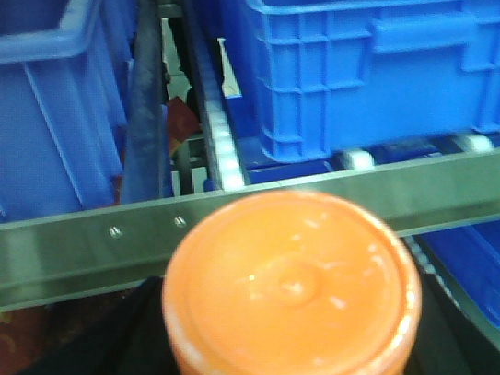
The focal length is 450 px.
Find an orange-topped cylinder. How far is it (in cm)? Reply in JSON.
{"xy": [290, 282], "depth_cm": 8.6}
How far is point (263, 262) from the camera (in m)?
0.089
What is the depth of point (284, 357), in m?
0.075
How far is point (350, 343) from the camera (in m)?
0.077
